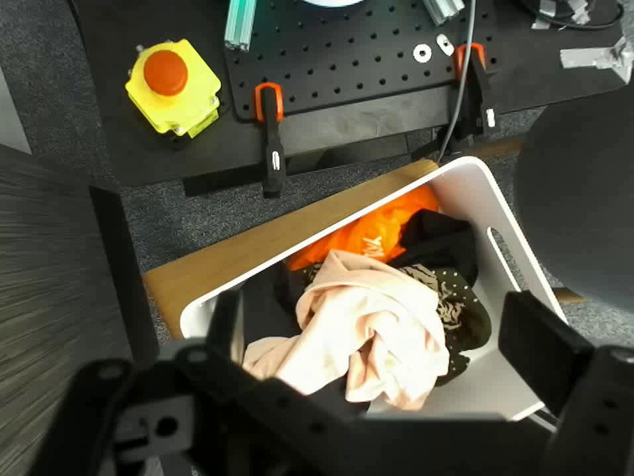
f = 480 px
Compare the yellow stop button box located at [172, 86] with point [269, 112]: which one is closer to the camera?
the yellow stop button box located at [172, 86]
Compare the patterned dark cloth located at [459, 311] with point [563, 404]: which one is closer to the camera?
point [563, 404]
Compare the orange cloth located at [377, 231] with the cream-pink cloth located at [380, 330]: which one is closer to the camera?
the cream-pink cloth
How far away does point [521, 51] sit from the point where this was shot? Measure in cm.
55.8 centimetres
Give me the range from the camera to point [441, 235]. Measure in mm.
615 millimetres
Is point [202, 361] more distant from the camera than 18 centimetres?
nope
